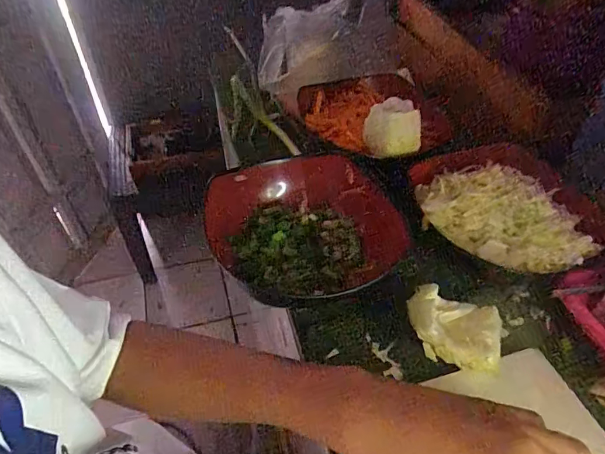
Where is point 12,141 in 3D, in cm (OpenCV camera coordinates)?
(-20.9, -6.2, 30.9)

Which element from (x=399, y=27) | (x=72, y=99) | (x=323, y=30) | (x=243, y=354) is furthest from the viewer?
(x=399, y=27)

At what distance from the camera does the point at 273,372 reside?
292mm

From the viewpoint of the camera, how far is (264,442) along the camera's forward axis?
51.5cm

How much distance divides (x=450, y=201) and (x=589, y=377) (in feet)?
0.630

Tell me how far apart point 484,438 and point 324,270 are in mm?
221

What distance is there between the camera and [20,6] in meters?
0.197

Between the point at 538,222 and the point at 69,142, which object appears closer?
the point at 69,142

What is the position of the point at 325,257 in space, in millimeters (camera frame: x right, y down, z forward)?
(23, 31, 435)

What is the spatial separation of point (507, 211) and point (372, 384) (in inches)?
9.41

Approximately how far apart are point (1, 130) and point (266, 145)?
374mm

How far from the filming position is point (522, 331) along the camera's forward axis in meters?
0.394

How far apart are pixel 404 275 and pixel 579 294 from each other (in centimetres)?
15.5

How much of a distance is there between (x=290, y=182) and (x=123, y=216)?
167mm

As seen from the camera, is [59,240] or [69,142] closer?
[69,142]

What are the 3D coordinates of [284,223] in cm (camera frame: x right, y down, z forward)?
(-1.9, -0.4, 44.9)

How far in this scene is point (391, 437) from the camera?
251 millimetres

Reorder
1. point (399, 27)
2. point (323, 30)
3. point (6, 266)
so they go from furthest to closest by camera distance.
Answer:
point (399, 27) → point (323, 30) → point (6, 266)

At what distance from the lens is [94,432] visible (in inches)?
11.76

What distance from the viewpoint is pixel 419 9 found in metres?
0.684

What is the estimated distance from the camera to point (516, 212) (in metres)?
0.414

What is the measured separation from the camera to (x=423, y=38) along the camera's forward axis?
74.8cm

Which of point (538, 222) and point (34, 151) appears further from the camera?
point (538, 222)
